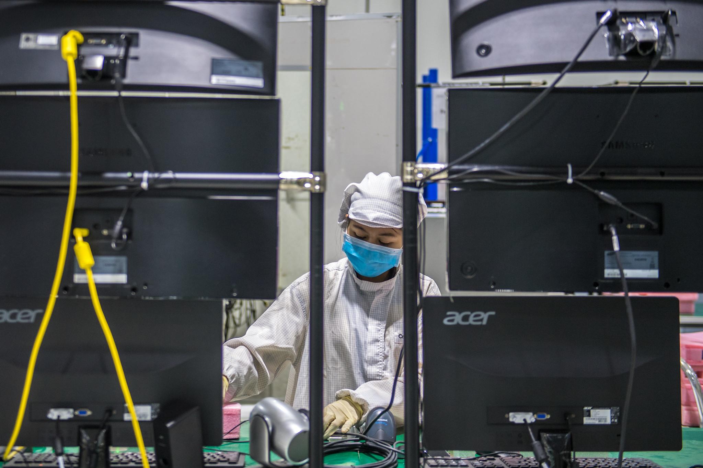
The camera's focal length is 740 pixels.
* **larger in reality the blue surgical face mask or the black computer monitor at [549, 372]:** the black computer monitor
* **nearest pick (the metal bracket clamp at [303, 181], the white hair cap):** the metal bracket clamp
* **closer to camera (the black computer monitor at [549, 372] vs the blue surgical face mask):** the black computer monitor
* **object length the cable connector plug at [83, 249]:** 0.07 m
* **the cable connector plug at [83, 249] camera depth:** 1.24 m
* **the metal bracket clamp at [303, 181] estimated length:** 0.08 m
